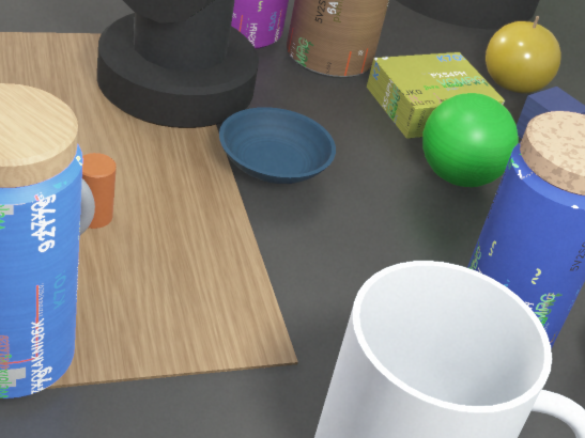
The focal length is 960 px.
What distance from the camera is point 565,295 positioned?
1.721ft

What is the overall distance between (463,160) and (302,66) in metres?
0.188

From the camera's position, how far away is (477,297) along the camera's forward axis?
1.537ft

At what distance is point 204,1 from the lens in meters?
0.614

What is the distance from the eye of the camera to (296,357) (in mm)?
540

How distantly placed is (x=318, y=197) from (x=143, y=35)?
0.168 metres

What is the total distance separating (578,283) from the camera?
524 mm

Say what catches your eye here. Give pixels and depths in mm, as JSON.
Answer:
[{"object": "cylinder", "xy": [101, 186], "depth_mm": 569}, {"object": "jar", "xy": [5, 236], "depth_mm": 410}, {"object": "bowl", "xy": [277, 144], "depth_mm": 683}]

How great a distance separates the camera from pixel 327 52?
75.9 centimetres

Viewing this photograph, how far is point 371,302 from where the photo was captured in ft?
1.507

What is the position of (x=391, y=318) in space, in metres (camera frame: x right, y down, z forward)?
(0.050, 0.050, 0.481)

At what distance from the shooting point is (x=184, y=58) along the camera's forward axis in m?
0.672

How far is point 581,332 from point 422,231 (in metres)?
0.121

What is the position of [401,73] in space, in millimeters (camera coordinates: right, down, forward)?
(85, -114, 745)
